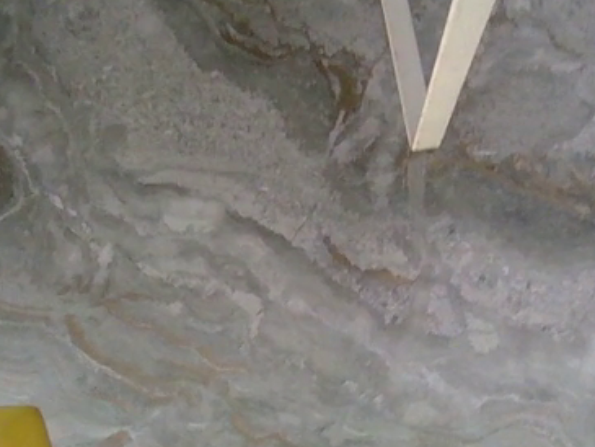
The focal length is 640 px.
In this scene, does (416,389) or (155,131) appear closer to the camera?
(416,389)

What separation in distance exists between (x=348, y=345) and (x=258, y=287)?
4.2 centimetres

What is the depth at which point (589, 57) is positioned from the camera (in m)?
0.274

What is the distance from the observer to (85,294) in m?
0.259

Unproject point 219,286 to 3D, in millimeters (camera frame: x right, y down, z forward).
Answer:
(-30, 25, 257)

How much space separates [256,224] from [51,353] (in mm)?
92

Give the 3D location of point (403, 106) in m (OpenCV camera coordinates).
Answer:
(0.046, -0.050, 0.271)

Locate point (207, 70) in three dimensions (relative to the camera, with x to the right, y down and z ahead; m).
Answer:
(-0.039, -0.067, 0.283)

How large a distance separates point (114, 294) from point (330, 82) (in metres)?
0.125

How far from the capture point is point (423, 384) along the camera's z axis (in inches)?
9.52

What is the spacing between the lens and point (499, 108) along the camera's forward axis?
10.63 inches

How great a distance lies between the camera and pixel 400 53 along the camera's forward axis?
0.913ft

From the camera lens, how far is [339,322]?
25.0 cm

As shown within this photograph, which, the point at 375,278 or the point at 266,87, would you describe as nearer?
the point at 375,278

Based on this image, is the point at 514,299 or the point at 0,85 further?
the point at 0,85

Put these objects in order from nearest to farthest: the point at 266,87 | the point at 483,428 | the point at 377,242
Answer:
the point at 483,428 → the point at 377,242 → the point at 266,87

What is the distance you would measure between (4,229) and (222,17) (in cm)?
12.9

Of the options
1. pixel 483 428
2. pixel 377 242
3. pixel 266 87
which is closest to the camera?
pixel 483 428

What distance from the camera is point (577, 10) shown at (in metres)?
0.281

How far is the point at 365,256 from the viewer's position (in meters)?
0.256

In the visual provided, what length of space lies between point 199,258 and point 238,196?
0.098 ft

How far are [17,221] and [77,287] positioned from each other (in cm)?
3.9

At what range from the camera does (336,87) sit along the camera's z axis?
0.277 m
